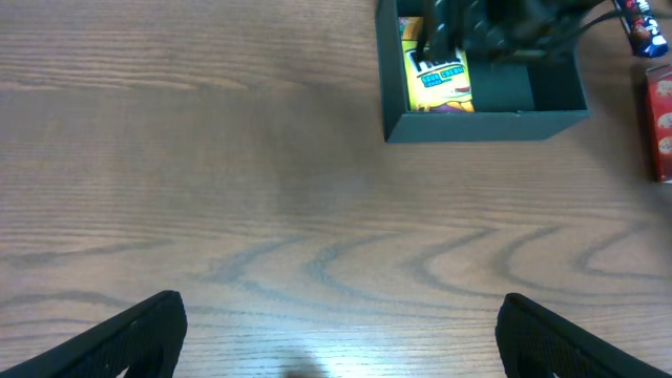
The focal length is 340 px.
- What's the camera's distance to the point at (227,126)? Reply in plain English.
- The range from the camera to the point at (227,126) is 39.7 centimeters.
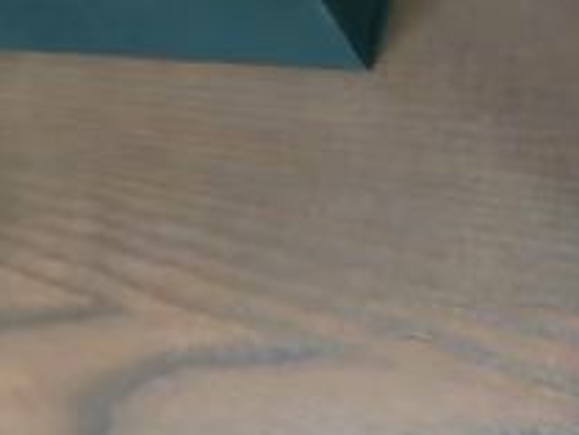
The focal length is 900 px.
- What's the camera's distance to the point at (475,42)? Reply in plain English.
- The range from the camera to the point at (475,42) is 32.2 centimeters.
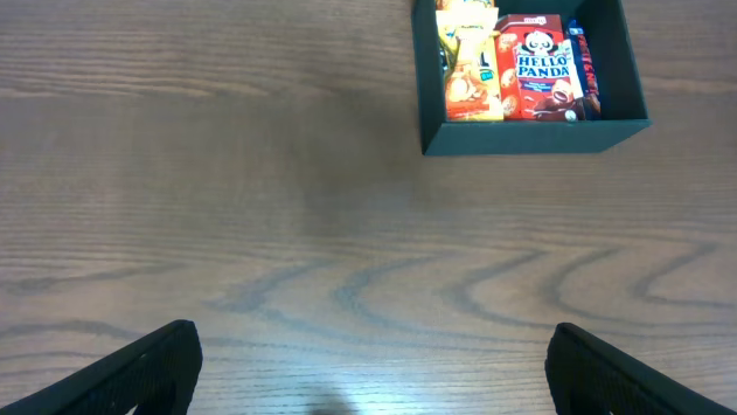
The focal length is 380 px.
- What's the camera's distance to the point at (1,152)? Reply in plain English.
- The range from the camera to the point at (1,152) is 37.8 centimeters.
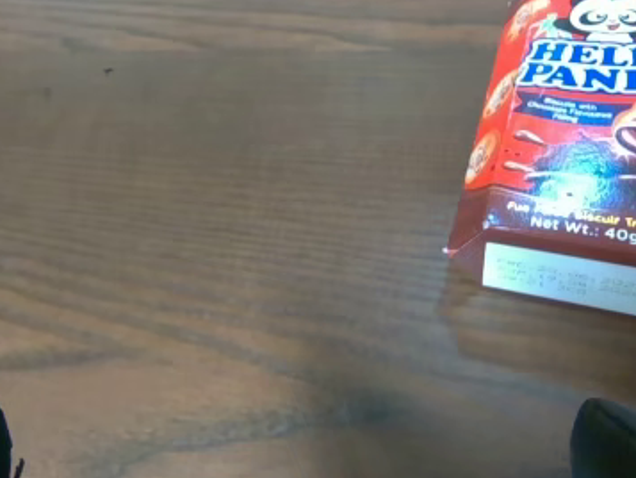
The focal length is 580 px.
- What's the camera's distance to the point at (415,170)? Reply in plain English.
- The range from the camera to the point at (415,170) is 25.1 centimeters.
